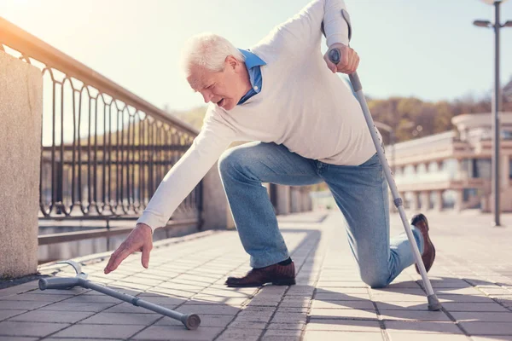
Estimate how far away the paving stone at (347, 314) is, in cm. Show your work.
Opposite edges: (310, 312), (376, 314)
Real size ≈ 30.3 cm
Size in the image = √((376 − 310)² + (314 − 312)²) = 66 px
Focal length ≈ 630 px
Distance from the camera = focal length × real size / size in the image = 630 × 30.3 / 66 = 289.2 cm
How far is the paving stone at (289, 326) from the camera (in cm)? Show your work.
Opposite edges: (268, 327), (305, 326)
Real size ≈ 15.2 cm
Size in the image = √((305 − 268)² + (327 − 326)²) = 37 px
Distance from the camera = focal length × real size / size in the image = 630 × 15.2 / 37 = 258.8 cm
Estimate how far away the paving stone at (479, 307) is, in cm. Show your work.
Opposite edges: (443, 306), (503, 306)
Real size ≈ 29.0 cm
Size in the image = 503 − 443 = 60 px
Distance from the camera = focal length × real size / size in the image = 630 × 29.0 / 60 = 304.5 cm
